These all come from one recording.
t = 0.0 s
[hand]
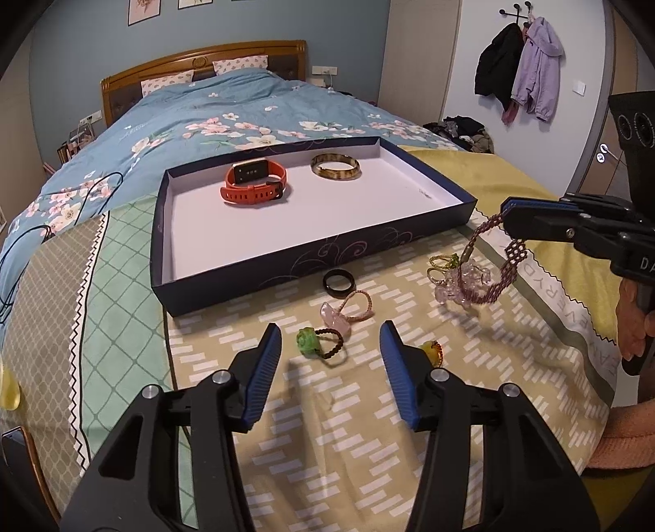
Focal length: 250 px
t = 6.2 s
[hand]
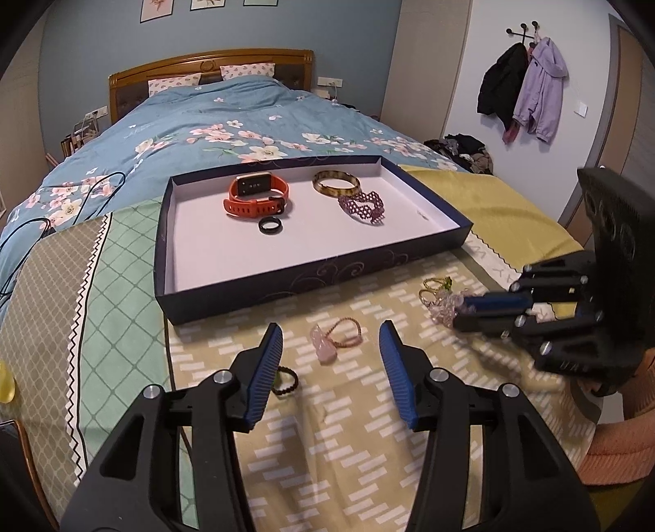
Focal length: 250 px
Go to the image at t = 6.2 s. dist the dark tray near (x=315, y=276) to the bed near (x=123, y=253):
20 cm
